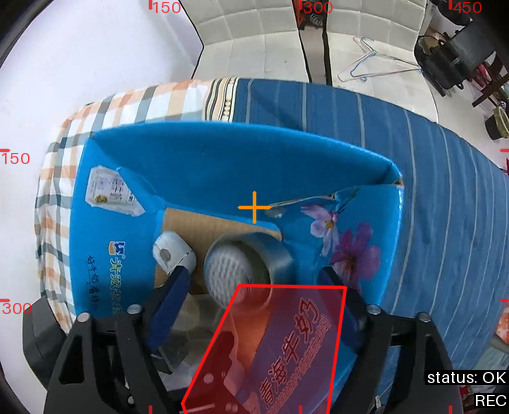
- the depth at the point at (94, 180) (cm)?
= 14.5
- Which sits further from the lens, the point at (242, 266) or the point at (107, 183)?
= point at (107, 183)
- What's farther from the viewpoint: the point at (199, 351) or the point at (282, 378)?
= point at (199, 351)
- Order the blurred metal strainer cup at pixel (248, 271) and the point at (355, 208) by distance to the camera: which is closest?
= point at (355, 208)
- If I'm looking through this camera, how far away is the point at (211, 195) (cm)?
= 17.4
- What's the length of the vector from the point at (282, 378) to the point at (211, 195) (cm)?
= 18.6
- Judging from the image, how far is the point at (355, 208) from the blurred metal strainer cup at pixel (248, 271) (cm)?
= 8.3
